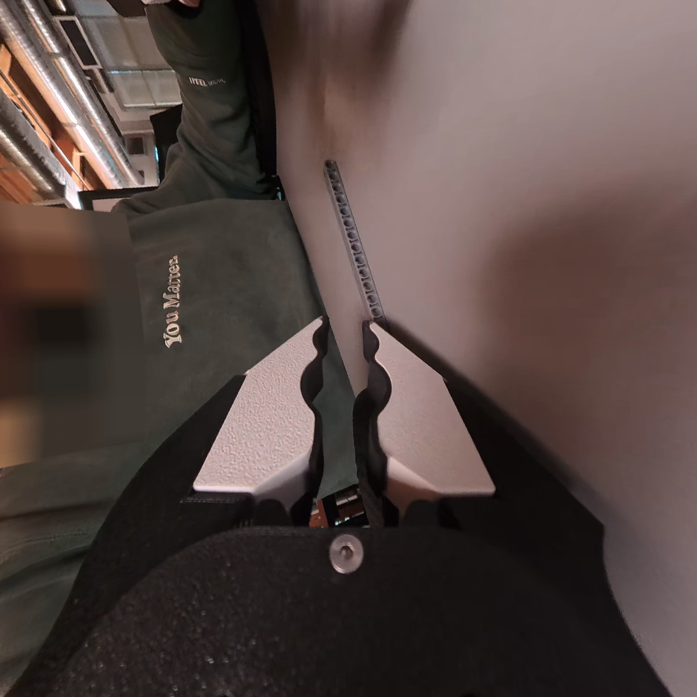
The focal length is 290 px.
Of the spot at <631, 677> and the spot at <459, 199>, the one sitting further away is the spot at <459, 199>.
The distance from the spot at <83, 471> to the spot at <339, 310> is 10.5 inches.
The spot at <323, 139> appears at a camera distance of 7.6 inches.
